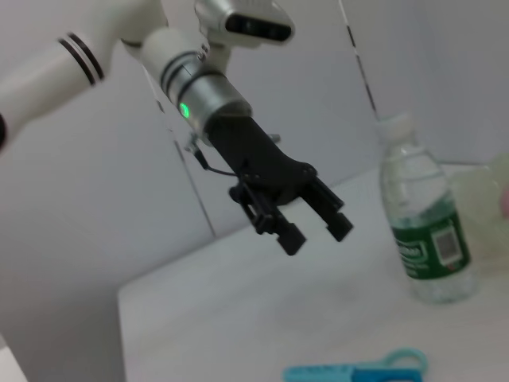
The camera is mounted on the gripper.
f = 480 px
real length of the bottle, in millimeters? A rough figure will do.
175
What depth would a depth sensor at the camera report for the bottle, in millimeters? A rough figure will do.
423
